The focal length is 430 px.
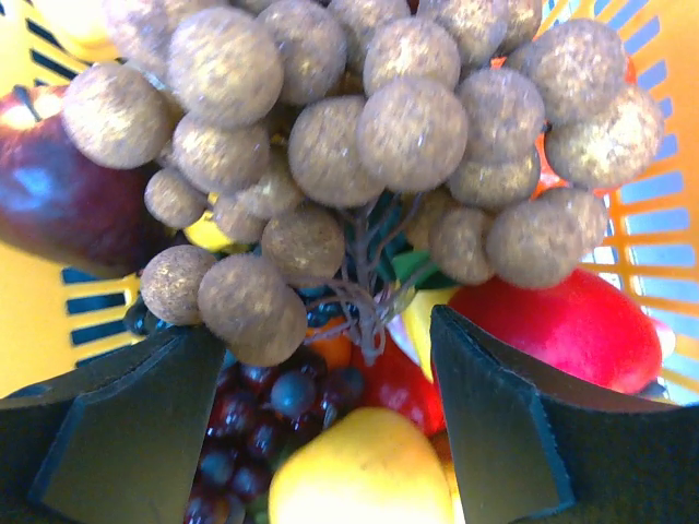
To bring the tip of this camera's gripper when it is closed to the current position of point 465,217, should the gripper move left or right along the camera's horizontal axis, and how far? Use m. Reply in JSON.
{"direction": "right", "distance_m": 0.041}

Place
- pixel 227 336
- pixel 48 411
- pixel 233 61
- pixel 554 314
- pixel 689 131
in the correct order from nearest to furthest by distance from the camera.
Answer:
pixel 48 411 → pixel 233 61 → pixel 227 336 → pixel 554 314 → pixel 689 131

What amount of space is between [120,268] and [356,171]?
12.6cm

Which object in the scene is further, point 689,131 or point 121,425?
point 689,131

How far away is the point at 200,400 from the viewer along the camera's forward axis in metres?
0.12

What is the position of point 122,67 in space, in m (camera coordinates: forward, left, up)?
(0.107, 0.057, 0.049)

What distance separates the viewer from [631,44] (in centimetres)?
18.5

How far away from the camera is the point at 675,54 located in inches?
6.43

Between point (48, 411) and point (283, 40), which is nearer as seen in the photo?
point (48, 411)

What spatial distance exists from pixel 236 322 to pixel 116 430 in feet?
0.11

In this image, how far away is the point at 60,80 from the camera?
0.21 m

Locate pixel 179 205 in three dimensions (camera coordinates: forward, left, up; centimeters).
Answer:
(13.6, 5.3, 1.7)

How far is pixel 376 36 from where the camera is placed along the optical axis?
9.2cm

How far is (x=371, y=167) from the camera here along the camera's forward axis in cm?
9.1

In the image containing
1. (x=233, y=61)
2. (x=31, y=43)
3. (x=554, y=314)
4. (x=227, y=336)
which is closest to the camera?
(x=233, y=61)

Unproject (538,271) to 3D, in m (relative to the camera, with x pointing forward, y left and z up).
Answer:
(0.107, -0.049, -0.003)

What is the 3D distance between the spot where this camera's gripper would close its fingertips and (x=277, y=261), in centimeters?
3.8

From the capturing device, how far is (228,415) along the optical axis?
19.3 cm

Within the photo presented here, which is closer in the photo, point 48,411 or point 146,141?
point 48,411

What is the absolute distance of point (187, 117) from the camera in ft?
0.33

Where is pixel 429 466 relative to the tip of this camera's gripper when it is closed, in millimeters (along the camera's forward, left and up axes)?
(21, -40, -64)

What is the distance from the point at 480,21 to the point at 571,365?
0.10 meters

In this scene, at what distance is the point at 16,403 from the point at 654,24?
23.7 centimetres

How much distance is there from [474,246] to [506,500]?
0.209ft

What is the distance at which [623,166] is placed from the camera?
0.340ft

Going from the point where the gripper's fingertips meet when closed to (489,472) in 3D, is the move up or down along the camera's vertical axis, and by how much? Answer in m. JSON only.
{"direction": "down", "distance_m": 0.026}
